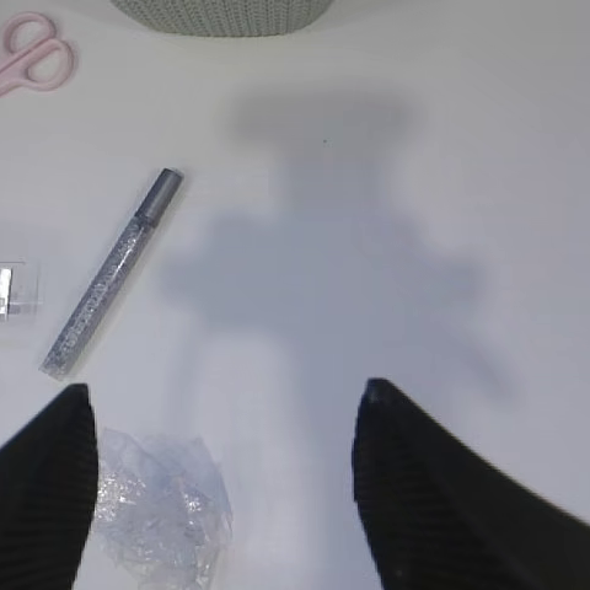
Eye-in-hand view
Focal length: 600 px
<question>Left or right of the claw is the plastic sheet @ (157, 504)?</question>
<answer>left</answer>
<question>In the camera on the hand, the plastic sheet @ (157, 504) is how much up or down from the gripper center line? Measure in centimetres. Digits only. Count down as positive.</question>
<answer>+16.5</answer>
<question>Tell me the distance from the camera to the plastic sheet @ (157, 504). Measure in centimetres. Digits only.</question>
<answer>31.2</answer>
